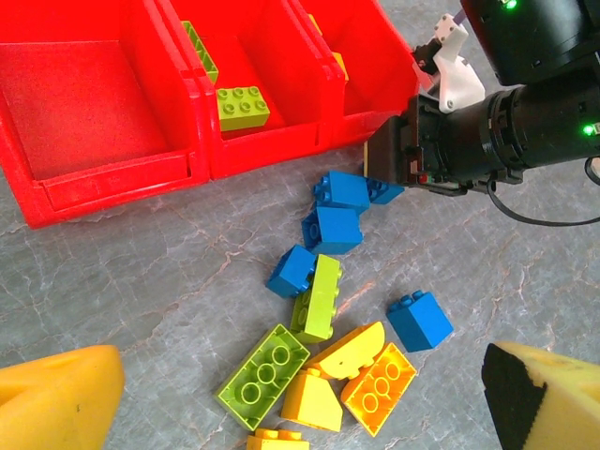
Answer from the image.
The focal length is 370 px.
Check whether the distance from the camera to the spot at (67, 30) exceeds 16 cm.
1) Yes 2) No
1)
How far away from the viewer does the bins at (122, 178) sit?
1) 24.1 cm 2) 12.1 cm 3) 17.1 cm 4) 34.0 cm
1)
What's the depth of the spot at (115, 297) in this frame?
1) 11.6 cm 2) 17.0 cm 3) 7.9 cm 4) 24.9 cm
4)
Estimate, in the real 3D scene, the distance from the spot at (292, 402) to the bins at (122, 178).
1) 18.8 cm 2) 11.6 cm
1)
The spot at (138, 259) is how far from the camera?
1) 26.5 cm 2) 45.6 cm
1)
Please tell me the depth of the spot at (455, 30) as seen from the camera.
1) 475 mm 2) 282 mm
2)
